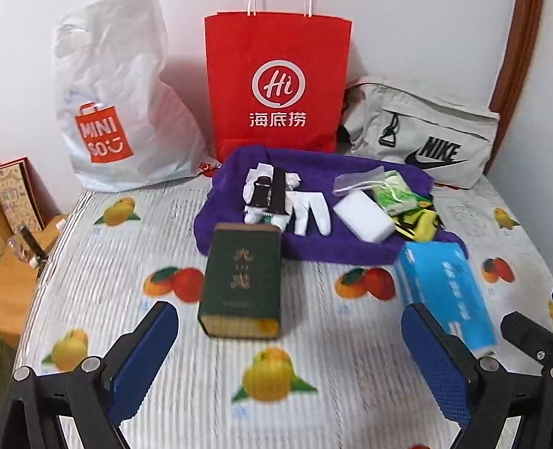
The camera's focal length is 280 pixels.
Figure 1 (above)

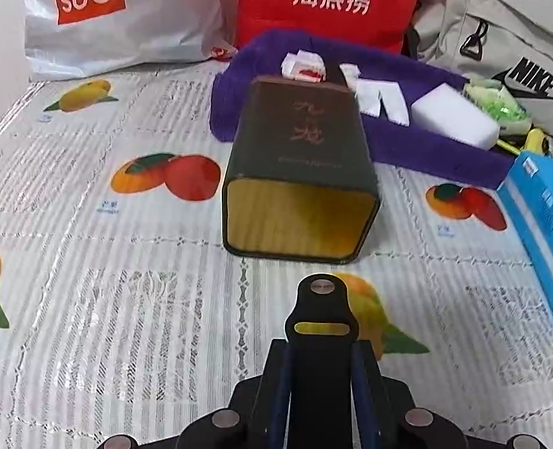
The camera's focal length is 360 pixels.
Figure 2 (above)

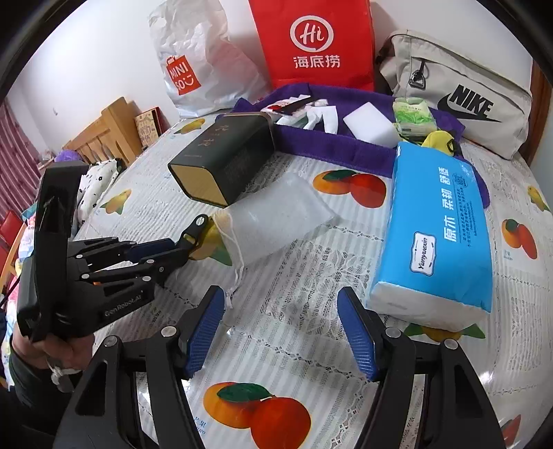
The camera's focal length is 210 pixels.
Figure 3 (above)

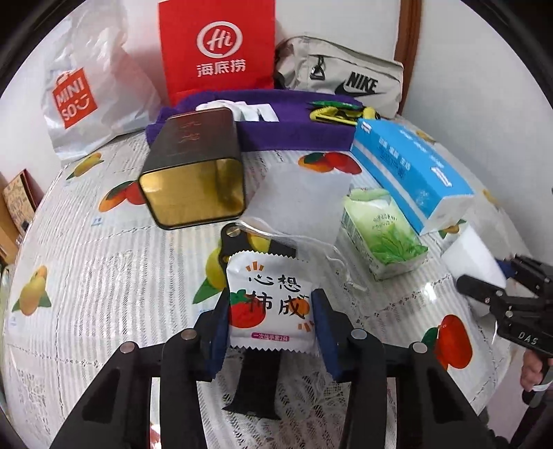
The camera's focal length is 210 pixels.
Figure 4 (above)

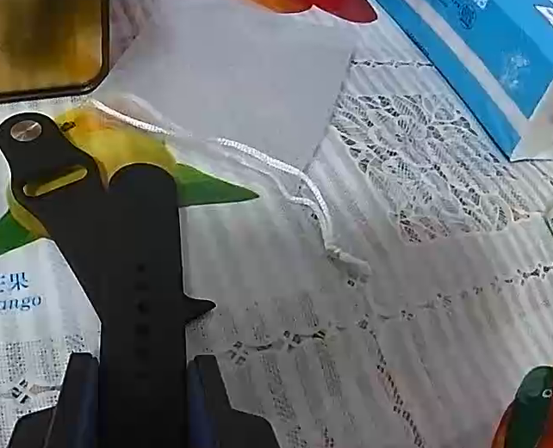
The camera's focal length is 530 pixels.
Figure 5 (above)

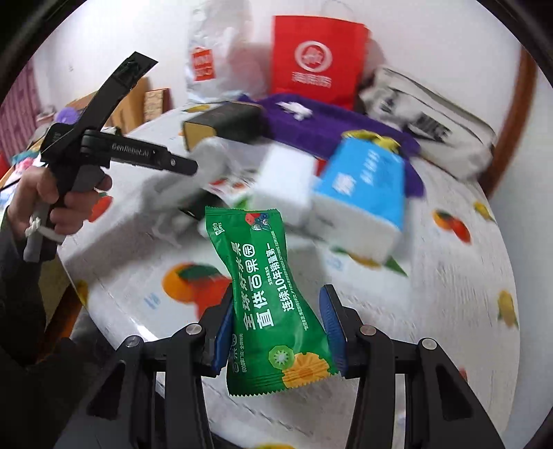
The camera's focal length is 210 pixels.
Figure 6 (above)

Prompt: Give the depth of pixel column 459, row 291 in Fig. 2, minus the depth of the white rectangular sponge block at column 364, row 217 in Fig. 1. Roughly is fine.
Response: -165mm

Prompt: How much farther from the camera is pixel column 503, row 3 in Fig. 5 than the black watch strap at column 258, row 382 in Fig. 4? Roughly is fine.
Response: 102mm

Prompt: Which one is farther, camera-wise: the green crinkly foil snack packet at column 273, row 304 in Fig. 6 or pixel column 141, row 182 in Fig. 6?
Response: pixel column 141, row 182 in Fig. 6

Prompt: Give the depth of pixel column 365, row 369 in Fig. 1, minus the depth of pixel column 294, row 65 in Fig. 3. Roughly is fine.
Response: -70mm

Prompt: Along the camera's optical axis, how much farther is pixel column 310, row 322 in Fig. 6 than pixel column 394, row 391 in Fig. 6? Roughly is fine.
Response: 51mm

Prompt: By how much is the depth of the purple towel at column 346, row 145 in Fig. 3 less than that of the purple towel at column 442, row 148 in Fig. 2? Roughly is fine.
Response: 53mm

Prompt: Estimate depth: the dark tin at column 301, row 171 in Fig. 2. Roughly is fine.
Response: 174mm

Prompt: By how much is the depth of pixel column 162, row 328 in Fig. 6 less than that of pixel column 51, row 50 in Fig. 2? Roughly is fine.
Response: 180mm

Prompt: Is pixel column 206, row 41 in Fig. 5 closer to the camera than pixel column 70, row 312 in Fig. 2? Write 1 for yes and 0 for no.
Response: 0

